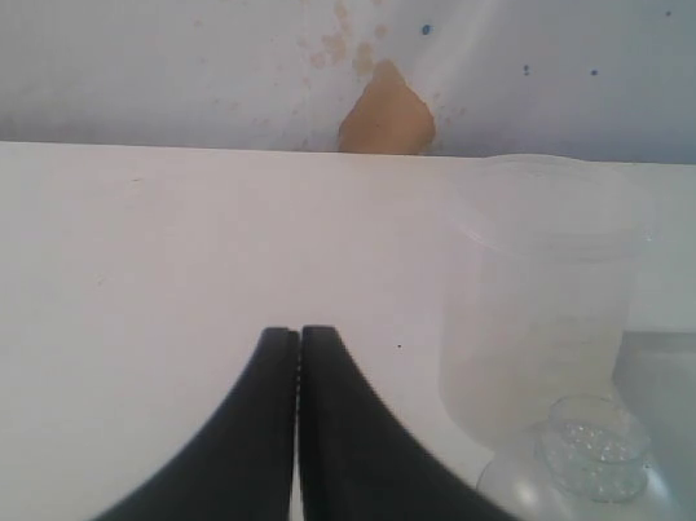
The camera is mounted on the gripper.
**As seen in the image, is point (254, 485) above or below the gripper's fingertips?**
Below.

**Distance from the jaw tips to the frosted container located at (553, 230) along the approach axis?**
About 0.173 m.

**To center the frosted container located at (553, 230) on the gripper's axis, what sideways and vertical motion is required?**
Right: 0.122 m; down: 0.050 m.

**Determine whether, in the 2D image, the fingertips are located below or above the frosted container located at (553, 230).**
Below.

